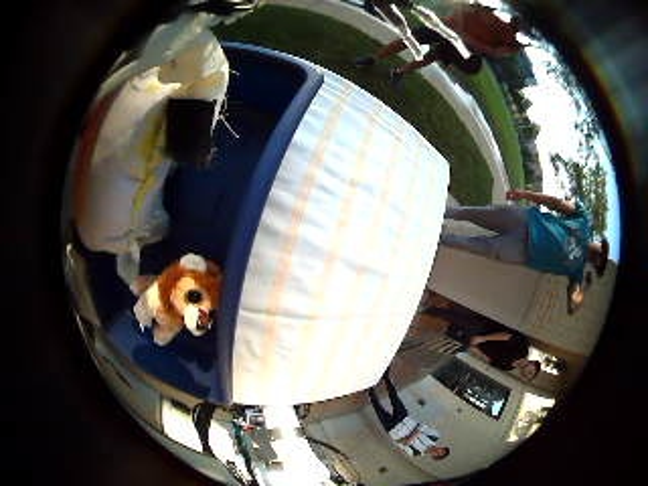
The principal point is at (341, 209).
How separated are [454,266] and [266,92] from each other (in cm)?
189.8

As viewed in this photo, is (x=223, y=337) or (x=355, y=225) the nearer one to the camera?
(x=223, y=337)

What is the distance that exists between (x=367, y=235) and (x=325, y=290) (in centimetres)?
11.0

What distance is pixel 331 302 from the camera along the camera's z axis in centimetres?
22.9

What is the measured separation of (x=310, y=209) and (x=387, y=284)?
20.9cm

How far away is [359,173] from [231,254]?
202 millimetres

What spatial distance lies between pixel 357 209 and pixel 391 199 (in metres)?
0.075

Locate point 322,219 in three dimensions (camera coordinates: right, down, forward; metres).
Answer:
(-0.020, -0.005, 0.211)

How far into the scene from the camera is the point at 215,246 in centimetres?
15.0

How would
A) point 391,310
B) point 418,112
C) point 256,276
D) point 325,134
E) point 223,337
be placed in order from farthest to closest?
point 418,112, point 391,310, point 325,134, point 256,276, point 223,337

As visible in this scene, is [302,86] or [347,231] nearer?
[302,86]

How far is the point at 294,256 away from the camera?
198 mm

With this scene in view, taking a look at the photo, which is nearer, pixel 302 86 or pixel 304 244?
pixel 302 86

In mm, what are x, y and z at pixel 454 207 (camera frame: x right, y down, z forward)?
(1088, -146, 1180)

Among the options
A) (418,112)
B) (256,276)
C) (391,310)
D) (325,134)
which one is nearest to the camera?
(256,276)

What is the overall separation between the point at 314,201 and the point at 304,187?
0.077 ft

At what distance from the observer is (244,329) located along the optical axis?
17.2 centimetres

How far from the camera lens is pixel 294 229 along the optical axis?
19.5cm

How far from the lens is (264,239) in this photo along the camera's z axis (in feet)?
0.591

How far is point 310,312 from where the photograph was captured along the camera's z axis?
216 millimetres

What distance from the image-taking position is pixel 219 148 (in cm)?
14.0

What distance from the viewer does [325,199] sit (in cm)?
20.9

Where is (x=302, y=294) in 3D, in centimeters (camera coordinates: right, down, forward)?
(-5.1, 10.5, 20.8)
